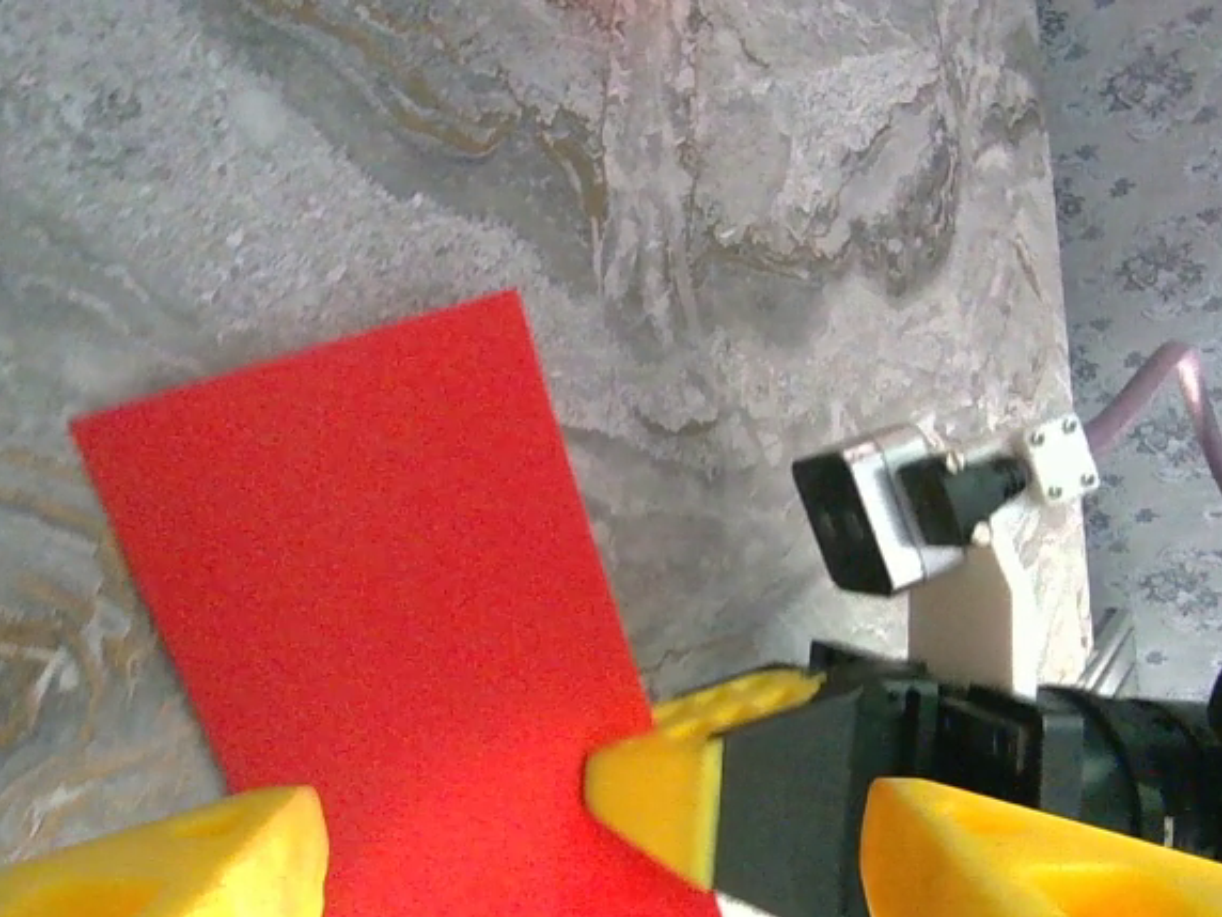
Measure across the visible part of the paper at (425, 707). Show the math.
Physical size ~ 9.7 cm
Edges: (223, 774), (627, 642)
Size in the image = sqrt((627 - 223)**2 + (774 - 642)**2) = 425 px
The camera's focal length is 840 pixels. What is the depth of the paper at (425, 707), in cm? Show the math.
Distance = focal length * physical size / size in the image = 840 * 9.7 / 425 = 19.2 cm
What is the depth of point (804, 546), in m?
0.32
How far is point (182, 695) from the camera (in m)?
0.17
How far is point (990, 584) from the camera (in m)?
0.21
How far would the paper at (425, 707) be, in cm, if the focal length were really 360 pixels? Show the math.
Distance = focal length * physical size / size in the image = 360 * 9.7 / 425 = 8.2 cm
